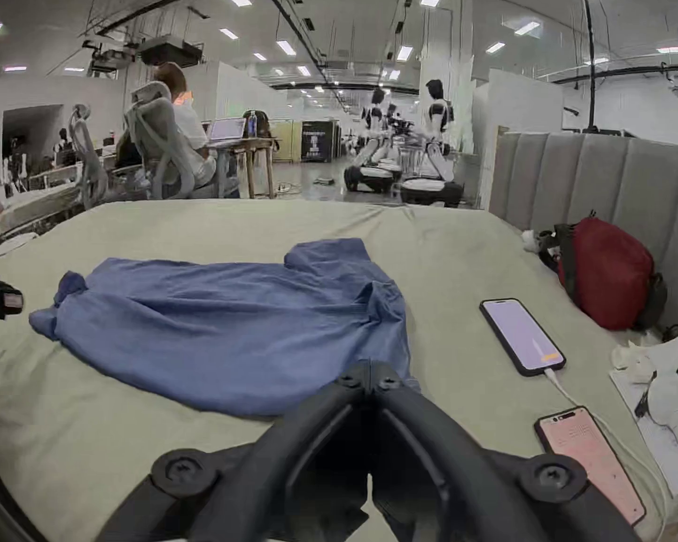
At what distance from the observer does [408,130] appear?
2.54m

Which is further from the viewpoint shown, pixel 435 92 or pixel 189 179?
pixel 435 92

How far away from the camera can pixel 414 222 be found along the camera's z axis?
810 millimetres

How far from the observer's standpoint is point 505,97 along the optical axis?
6.929ft

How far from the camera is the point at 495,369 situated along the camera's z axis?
10.79 inches

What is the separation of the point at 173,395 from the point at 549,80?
29.418 feet

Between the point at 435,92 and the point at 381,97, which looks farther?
the point at 381,97

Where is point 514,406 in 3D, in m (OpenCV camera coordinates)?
(0.181, 0.152, 0.222)

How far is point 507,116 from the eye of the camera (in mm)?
2207

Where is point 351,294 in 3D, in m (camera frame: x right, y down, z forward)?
(0.018, 0.036, 0.398)

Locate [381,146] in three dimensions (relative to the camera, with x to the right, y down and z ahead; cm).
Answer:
(59.5, -181.9, 358.0)

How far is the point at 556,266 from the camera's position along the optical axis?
1.573ft

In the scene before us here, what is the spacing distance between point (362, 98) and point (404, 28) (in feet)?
7.40

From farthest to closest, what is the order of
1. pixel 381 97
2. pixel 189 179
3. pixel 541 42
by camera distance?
pixel 541 42 → pixel 381 97 → pixel 189 179

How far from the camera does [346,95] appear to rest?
629.2cm

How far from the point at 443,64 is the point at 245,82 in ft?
17.35

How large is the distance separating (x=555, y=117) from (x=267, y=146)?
3167mm

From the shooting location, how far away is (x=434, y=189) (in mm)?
2641

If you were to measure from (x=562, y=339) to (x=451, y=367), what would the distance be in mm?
197

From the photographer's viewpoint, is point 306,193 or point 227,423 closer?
point 227,423

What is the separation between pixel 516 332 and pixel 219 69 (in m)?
7.72

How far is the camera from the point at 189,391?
24.4 centimetres

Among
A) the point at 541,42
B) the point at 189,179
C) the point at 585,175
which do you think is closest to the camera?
the point at 585,175
